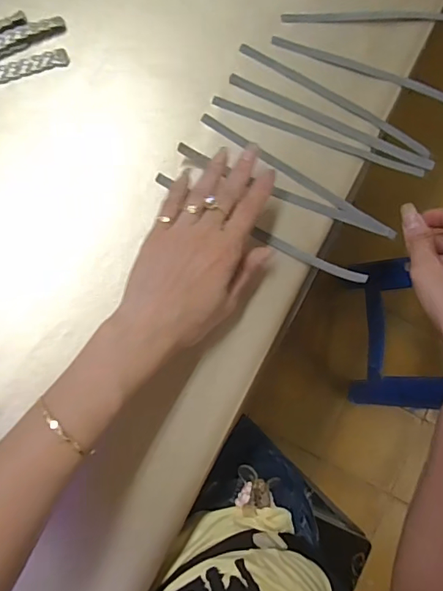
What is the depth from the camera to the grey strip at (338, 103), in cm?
41.1
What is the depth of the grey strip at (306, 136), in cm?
40.2
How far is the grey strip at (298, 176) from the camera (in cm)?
39.4
